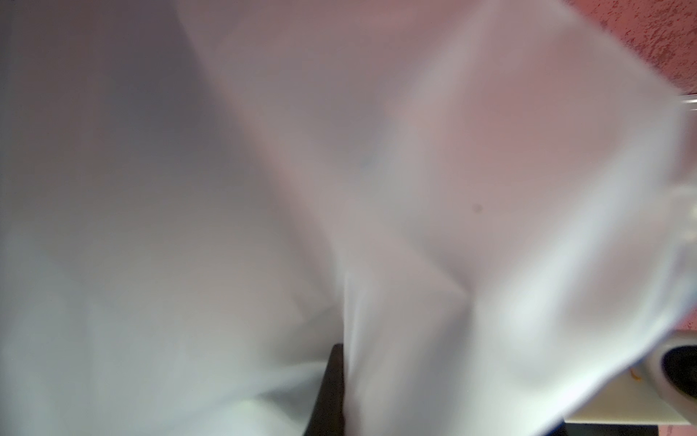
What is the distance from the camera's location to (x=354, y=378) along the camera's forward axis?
77 millimetres

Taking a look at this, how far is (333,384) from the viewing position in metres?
0.072

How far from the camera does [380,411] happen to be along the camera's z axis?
103 millimetres
